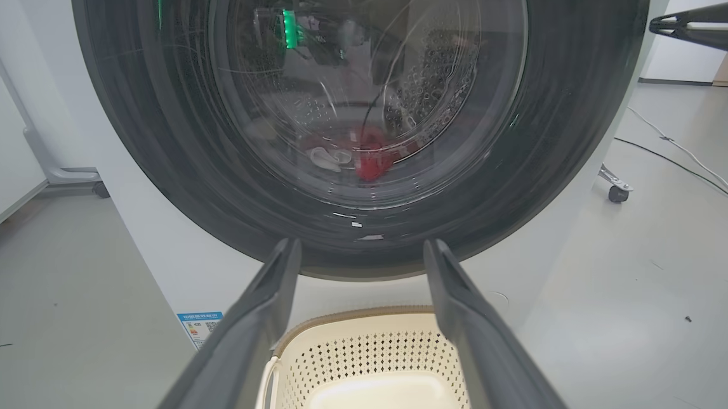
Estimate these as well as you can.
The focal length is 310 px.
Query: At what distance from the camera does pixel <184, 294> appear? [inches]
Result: 15.6 in
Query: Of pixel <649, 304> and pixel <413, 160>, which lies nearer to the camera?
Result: pixel <413, 160>
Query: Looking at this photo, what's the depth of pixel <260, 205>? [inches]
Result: 11.8 in
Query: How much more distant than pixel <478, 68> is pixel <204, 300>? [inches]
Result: 4.1 in
